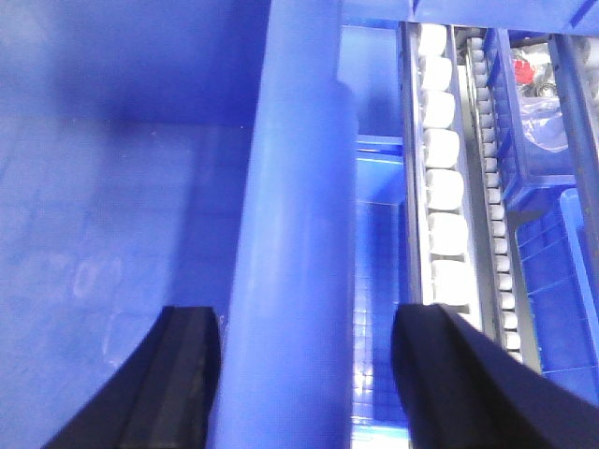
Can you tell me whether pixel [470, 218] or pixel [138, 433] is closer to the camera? Of the two, pixel [470, 218] and pixel [138, 433], the one nearest the camera is pixel [138, 433].
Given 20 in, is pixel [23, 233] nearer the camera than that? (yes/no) Yes
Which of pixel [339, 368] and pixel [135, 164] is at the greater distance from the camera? Out of pixel [339, 368] and pixel [135, 164], the one further from the camera is pixel [135, 164].
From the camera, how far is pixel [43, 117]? As far as I can tell, pixel [43, 117] is 12.4 in from the camera.
